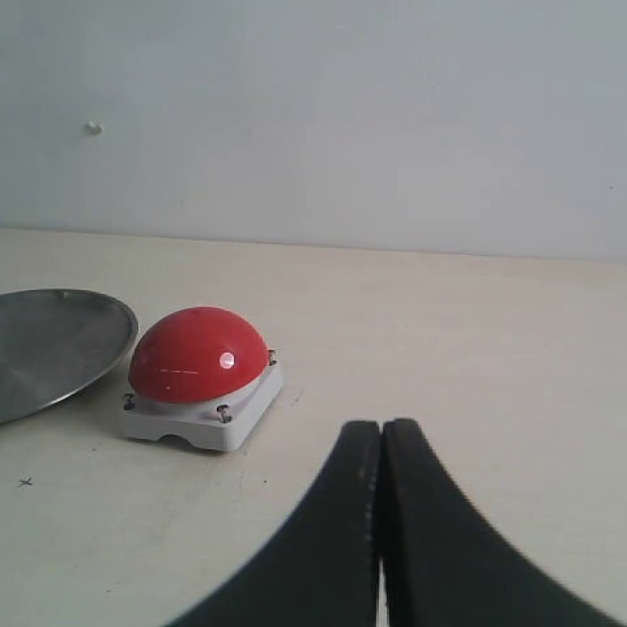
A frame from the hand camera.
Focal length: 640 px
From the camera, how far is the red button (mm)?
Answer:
406
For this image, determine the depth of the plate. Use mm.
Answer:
537
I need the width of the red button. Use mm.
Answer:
102
